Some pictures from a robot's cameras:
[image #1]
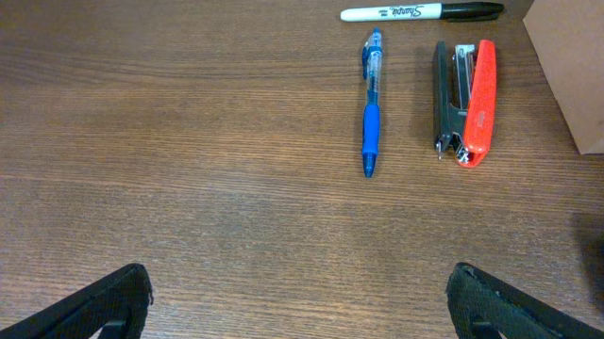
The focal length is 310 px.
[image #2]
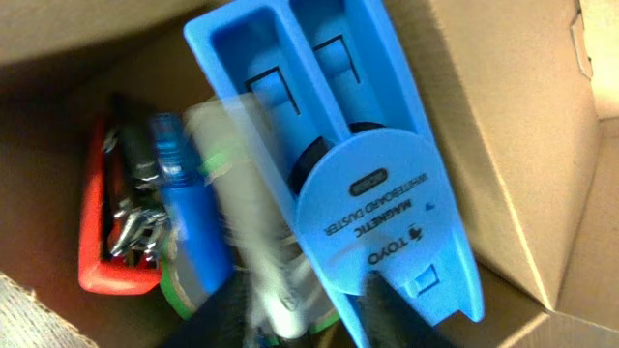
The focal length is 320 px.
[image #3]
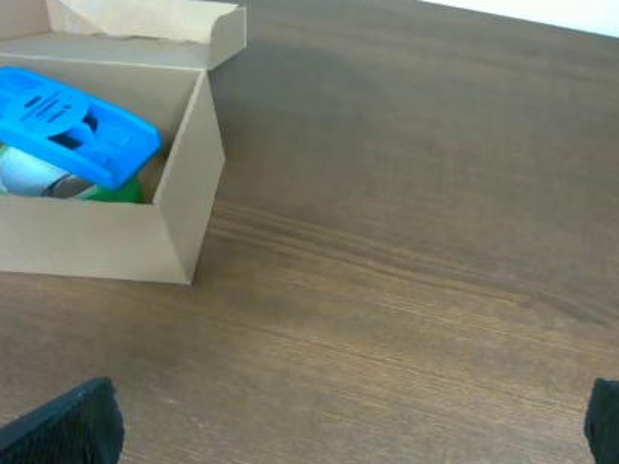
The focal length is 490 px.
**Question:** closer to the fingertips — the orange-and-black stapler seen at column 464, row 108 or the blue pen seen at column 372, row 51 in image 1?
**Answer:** the orange-and-black stapler

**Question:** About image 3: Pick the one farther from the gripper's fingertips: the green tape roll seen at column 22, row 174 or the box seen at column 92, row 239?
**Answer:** the green tape roll

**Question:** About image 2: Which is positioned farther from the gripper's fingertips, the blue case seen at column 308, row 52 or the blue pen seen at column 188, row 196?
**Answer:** the blue case

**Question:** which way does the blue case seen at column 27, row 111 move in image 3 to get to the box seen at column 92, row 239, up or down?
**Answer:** down

